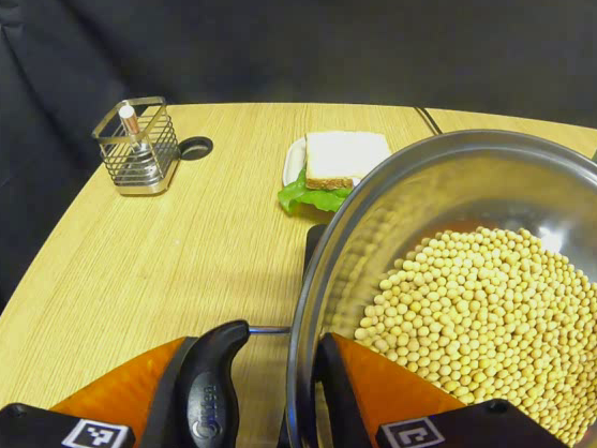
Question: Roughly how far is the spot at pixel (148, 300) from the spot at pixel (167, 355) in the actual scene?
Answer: approx 8.9 inches

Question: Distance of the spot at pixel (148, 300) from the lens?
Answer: Somewhere near 12.6 inches.

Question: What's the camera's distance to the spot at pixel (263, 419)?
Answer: Its depth is about 9.5 inches.

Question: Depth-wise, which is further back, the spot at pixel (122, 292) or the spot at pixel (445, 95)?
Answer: The spot at pixel (445, 95), by depth.

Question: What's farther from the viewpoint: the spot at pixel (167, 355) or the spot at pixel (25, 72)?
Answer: That's the spot at pixel (25, 72).

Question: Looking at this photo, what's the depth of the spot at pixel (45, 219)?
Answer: 26.5 inches, roughly.

